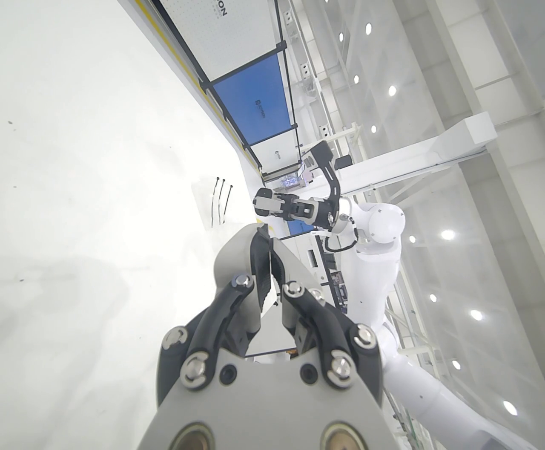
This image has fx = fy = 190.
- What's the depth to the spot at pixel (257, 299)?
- 9.2 cm
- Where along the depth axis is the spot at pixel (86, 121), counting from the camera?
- 18.9 cm
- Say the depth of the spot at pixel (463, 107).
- 268.9 cm
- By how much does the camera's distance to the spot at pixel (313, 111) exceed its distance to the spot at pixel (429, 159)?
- 173.3 cm
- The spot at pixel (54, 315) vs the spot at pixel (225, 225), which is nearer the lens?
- the spot at pixel (54, 315)
